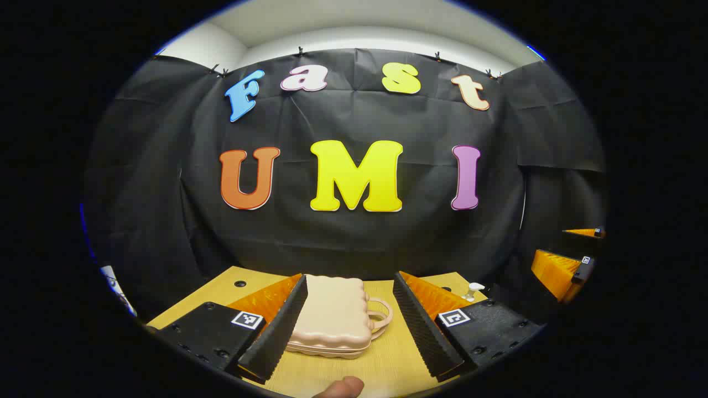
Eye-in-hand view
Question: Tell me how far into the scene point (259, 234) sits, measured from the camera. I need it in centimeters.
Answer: about 59.1 centimeters

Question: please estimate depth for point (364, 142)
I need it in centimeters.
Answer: about 58.5 centimeters

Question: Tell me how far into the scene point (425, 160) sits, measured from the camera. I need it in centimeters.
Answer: about 59.0 centimeters

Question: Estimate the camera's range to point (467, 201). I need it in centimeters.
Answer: about 59.2 centimeters

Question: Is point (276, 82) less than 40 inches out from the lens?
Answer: yes

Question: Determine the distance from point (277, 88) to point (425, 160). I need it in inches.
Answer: about 28.6 inches

